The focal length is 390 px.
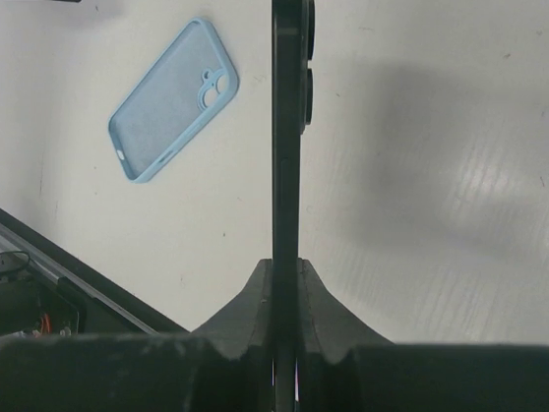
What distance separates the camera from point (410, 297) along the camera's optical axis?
23.4 cm

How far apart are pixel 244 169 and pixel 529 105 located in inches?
7.54

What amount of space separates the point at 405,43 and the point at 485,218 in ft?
0.37

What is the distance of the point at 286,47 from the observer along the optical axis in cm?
9.4

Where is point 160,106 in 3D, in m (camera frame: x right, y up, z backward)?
(-0.102, 0.089, -0.354)

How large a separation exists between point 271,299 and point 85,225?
39.2cm

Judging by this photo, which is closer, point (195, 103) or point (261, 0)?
point (261, 0)

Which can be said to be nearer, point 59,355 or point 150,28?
point 59,355

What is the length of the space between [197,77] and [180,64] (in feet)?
0.08

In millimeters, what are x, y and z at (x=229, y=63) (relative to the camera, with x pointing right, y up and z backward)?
(-35, 111, -304)

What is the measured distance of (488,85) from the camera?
0.677ft

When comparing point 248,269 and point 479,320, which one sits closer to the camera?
point 479,320

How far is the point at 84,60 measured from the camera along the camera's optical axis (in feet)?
1.37

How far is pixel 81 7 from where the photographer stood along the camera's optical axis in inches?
16.36

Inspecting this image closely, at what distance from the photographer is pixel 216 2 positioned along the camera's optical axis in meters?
0.31

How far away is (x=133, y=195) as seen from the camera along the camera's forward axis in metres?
0.38

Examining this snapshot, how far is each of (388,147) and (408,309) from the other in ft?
0.34

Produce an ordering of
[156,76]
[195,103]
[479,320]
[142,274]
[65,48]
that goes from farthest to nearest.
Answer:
1. [65,48]
2. [142,274]
3. [156,76]
4. [195,103]
5. [479,320]

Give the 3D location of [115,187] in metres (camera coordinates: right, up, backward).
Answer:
(-0.162, 0.019, -0.398)

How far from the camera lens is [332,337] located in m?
0.07

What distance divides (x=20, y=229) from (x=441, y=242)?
53.6 cm

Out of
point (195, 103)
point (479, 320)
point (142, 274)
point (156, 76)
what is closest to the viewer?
point (479, 320)

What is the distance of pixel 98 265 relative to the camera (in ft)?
1.39
